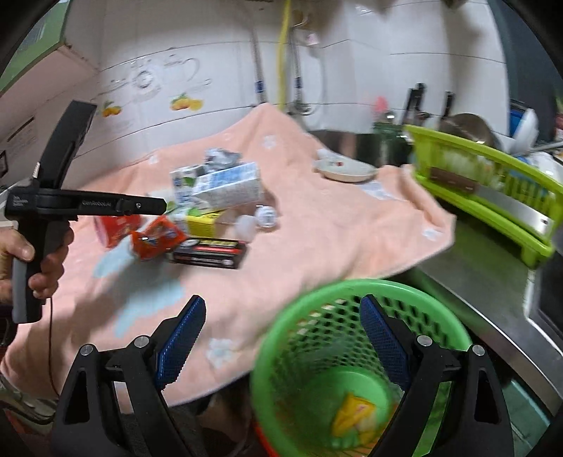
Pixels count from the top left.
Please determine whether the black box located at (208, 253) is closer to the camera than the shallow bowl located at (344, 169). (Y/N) Y
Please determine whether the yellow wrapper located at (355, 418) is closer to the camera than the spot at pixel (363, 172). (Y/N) Y
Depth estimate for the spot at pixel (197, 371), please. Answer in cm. About 21.5 cm from the camera.
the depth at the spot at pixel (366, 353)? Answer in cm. The depth is 35.1 cm.
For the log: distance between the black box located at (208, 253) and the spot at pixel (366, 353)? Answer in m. About 0.337 m apart.
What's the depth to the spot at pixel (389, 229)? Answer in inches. Close to 13.1 in.
